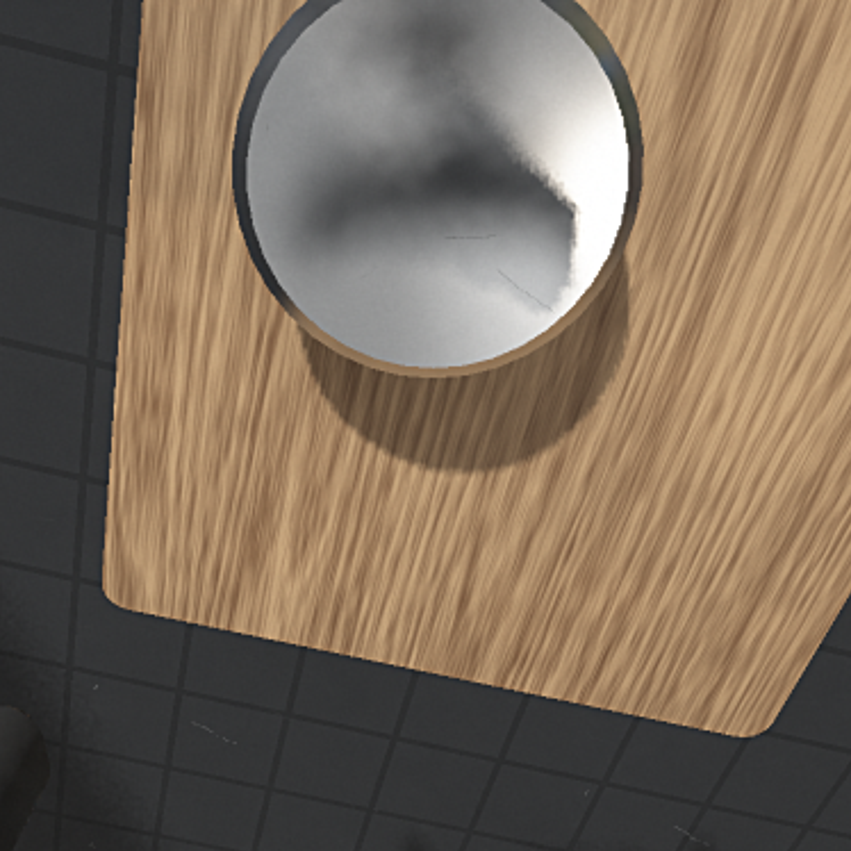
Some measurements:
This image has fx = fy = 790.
1. quick check: the point at (331, 740) left or right of the tool tip
left
2. In a straight line, how far is the can at (438, 176) from the fingertips?
11.6 cm
3. Estimate depth: the point at (331, 740).
27.8 cm
